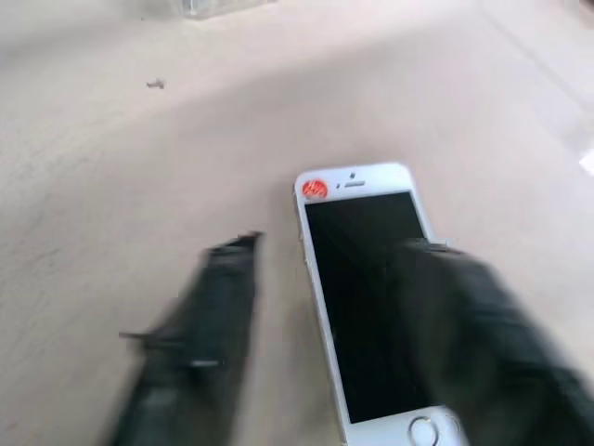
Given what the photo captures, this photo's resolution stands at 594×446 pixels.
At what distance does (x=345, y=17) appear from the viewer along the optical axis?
234 mm

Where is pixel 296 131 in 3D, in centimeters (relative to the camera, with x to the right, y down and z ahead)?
(0.2, -4.8, 19.2)

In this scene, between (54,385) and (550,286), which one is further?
(550,286)

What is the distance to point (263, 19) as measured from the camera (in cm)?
22.5

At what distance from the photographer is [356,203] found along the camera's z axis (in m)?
0.167

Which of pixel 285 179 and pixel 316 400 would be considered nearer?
pixel 316 400

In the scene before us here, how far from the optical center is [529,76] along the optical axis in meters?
0.230

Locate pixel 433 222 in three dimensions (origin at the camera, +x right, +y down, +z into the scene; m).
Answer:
(0.069, 0.000, 0.177)

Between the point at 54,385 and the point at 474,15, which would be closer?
the point at 54,385

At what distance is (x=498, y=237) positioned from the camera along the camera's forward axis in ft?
0.583

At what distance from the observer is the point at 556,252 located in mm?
178

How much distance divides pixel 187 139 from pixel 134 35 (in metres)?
0.081

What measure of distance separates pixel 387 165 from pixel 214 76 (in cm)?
10.7

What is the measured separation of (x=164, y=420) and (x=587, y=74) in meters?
0.293

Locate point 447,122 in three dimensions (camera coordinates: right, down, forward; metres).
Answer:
(0.088, -0.057, 0.206)

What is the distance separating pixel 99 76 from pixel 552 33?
28.6 cm

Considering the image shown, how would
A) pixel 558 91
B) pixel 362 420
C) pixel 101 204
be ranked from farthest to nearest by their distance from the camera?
pixel 558 91 > pixel 101 204 > pixel 362 420

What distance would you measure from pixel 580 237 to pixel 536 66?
0.119m

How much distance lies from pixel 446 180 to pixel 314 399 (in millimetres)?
125

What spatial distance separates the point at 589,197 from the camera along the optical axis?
0.640 ft

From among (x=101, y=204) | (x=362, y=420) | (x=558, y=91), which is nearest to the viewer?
(x=362, y=420)

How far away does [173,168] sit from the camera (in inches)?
6.96

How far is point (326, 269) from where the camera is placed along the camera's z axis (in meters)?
0.151
